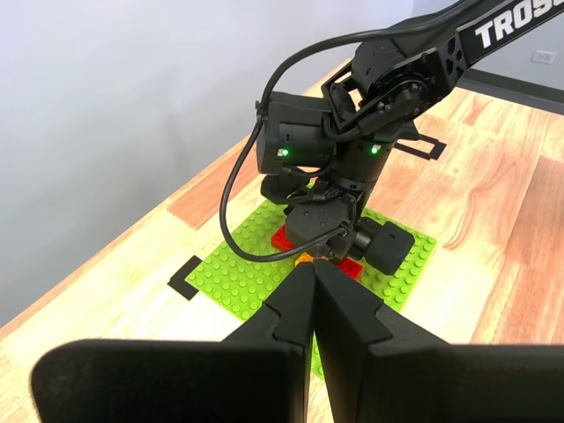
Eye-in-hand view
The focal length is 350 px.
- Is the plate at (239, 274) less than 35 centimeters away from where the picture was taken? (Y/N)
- N
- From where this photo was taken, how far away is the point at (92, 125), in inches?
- The depth is 38.2 inches.
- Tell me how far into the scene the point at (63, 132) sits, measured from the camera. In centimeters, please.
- The camera is 91.5 centimeters from the point at (63, 132).
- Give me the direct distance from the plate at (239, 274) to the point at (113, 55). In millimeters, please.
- That's roughly 793 millimeters.
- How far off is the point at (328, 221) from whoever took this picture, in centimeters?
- It's about 34.8 centimeters away.
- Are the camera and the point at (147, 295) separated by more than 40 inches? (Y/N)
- N
